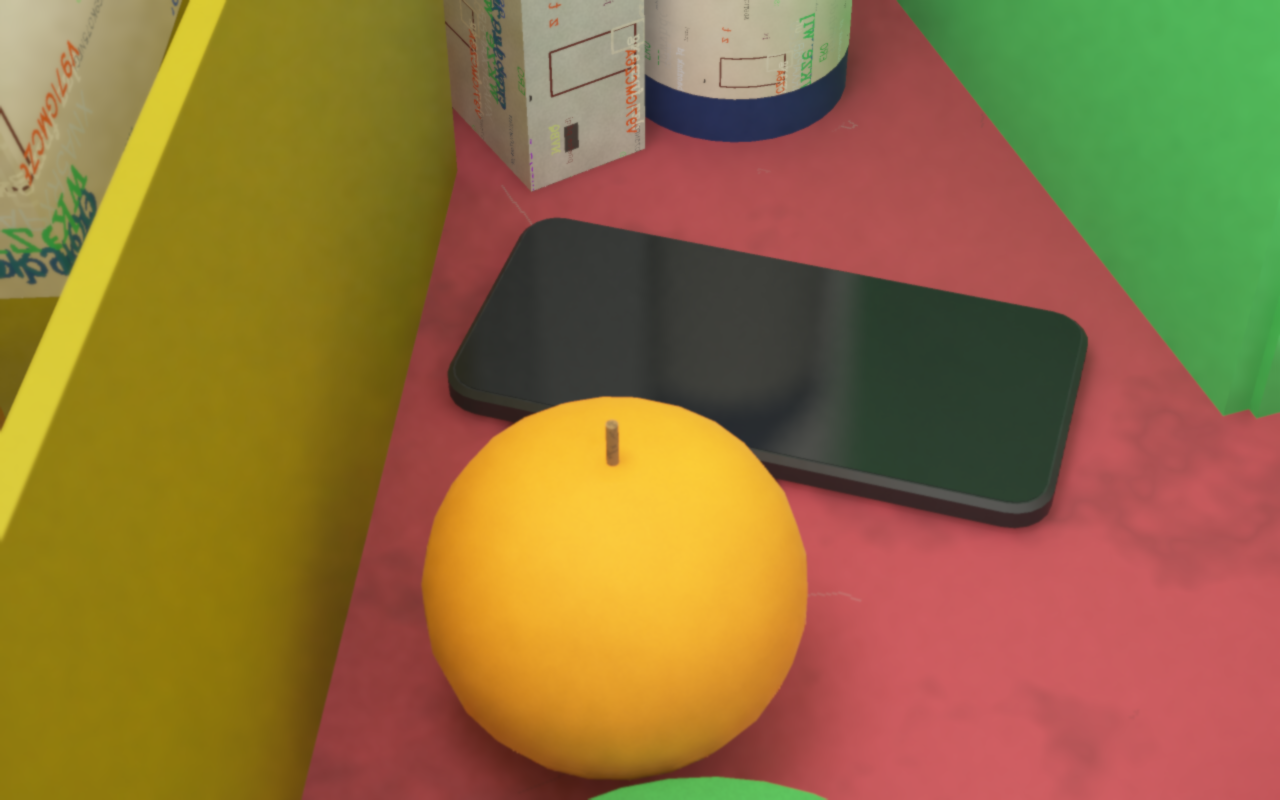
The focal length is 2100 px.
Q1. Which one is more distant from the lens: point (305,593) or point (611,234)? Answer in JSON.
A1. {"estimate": "point (611,234)"}

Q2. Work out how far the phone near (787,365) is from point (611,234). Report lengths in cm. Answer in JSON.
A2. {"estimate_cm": 7}

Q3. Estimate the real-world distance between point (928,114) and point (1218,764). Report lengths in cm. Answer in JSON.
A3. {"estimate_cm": 23}

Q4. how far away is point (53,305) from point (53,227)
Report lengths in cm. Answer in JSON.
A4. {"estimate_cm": 19}

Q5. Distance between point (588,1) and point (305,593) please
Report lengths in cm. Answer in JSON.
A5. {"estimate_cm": 20}

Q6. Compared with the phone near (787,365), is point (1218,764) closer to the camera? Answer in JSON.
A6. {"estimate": true}

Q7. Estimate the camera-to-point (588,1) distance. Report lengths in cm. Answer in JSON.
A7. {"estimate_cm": 55}

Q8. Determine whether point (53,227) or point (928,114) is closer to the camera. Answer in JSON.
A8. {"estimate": "point (53,227)"}

